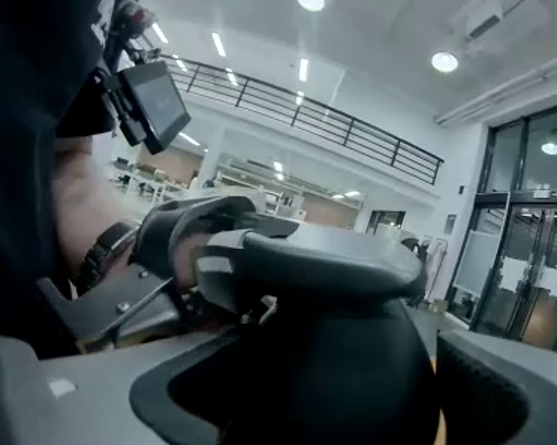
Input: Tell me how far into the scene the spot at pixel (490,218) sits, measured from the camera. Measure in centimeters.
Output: Roughly 306.4 centimeters from the viewpoint.
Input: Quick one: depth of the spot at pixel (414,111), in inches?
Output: Roughly 179.6 inches.
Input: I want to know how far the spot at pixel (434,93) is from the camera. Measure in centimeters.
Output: I'd estimate 415.6 centimeters.
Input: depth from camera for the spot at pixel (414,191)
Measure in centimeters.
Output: 451.9 centimeters.
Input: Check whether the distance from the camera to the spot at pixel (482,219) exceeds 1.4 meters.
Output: yes
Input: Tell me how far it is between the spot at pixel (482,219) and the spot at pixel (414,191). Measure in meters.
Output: 1.685 meters or so.
